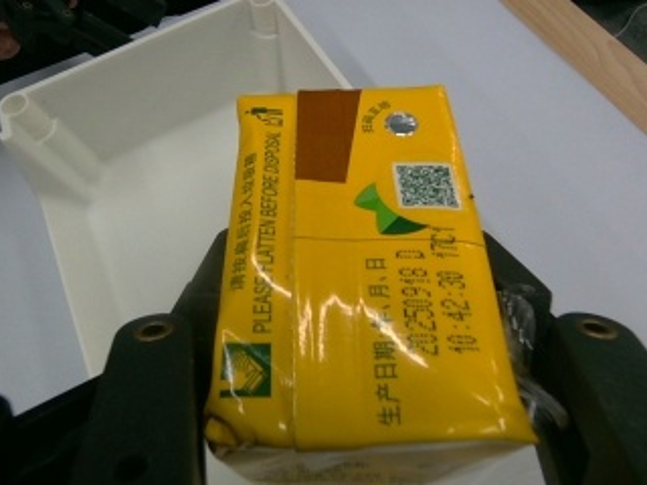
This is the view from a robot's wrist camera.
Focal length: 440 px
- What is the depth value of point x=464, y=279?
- From the viewpoint of this photo, point x=464, y=279 is 7.3 centimeters away.
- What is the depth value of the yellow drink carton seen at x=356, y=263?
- From the viewpoint of this photo, the yellow drink carton seen at x=356, y=263 is 7.4 centimeters away.
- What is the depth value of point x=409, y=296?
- From the viewpoint of this photo, point x=409, y=296 is 7.1 centimeters away.
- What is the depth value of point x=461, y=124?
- From the viewpoint of this photo, point x=461, y=124 is 33.8 centimeters away.
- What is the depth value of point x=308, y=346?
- From the viewpoint of this photo, point x=308, y=346 is 6.8 centimeters away.
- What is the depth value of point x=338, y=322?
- From the viewpoint of this photo, point x=338, y=322 is 7.0 centimeters away.
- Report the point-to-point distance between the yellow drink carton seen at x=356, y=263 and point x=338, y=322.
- From the yellow drink carton seen at x=356, y=263 to point x=338, y=322 it is 1.1 centimeters.
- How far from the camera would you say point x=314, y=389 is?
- The camera's distance to point x=314, y=389 comes out to 6.5 centimeters.
